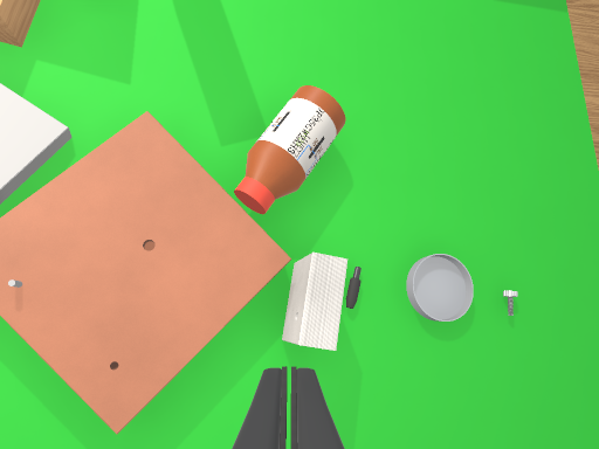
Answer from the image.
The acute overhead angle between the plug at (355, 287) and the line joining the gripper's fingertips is 76 degrees.
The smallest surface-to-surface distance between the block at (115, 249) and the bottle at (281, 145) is 6 mm.
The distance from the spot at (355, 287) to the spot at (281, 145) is 131 mm.
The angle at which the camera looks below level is 72 degrees.
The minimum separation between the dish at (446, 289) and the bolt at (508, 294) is 37 mm.
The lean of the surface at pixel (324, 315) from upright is 90 degrees.
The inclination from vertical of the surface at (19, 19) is 0 degrees.
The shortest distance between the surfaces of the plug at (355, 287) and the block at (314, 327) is 21 mm.
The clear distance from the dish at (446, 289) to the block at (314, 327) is 76 mm.
